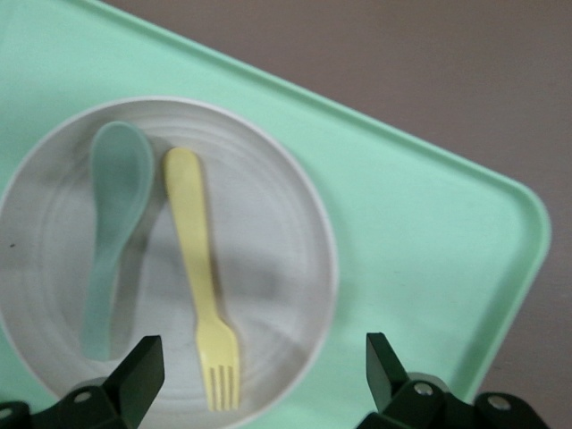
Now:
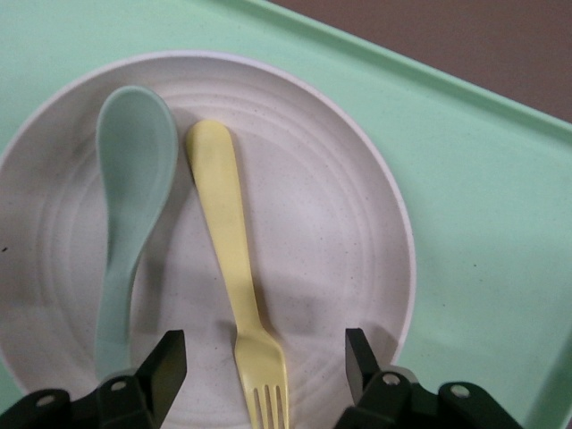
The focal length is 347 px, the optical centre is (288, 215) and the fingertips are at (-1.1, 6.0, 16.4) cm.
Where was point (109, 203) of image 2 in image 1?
[98, 212]
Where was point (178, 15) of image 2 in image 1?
[159, 63]
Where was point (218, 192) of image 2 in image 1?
[186, 205]
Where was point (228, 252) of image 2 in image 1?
[192, 255]
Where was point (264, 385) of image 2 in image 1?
[220, 365]
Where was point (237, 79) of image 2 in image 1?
[203, 116]
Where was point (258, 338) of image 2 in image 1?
[215, 326]
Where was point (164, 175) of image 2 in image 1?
[142, 192]
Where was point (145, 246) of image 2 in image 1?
[124, 246]
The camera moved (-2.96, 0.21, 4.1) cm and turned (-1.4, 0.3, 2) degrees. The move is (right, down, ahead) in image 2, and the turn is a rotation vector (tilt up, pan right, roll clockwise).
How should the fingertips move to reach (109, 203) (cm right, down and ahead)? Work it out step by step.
Match in image 1: (98, 212)
Lens distortion: small
With the camera's turn undone = (98, 212) rotated by (1.4, -0.3, -2) degrees = (95, 210)
Shift in x = 95 − 109 = -14 px
Pixels from centre = 95 − 288 = -193 px
Depth = (focal length × move right − pixels from centre × move ahead) ÷ shift = (347 × (-2.96) − (-193) × 4.1) ÷ (-14) = (-1027.12 − (-791.3)) ÷ (-14) = -235.82 ÷ (-14) = 16.8 cm
Right of the camera = (x − centre x) × depth ÷ focal length = (109 − 288) × 16.8 ÷ 347 = -8.7 cm
Down from the camera = (y − centre y) × depth ÷ focal length = (203 − 215) × 16.8 ÷ 347 = -0.6 cm
From the fingertips = (right, down, depth) − fingertips = (-8.7, -0.6, 16.8) − (-1.1, 6.0, 16.4) = (-7.6, -6.6, 0.4) cm
Would closing now pinch that exact spot? no
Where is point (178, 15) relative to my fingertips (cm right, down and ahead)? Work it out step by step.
Match in image 1: (159, 63)
Lens distortion: small
With the camera's turn undone = (159, 63) rotated by (1.4, -0.3, -2) degrees = (150, 57)
Shift in y = 57 − 15 = 42 px
Pixels from centre = 57 − 215 = -158 px
Depth = (focal length × move down − pixels from centre × move ahead) ÷ shift = (347 × 0.21 − (-158) × 4.1) ÷ 42 = (72.87 − (-647.8)) ÷ 42 = 720.67 ÷ 42 = 17.2 cm
Right of the camera ≈ -5.5 cm
Down from the camera ≈ -10.1 cm
From the fingertips = (right, down, depth) − fingertips = (-5.5, -10.1, 17.2) − (-1.1, 6.0, 16.4) = (-4.4, -16.1, 0.8) cm
Would closing now pinch that exact spot? no
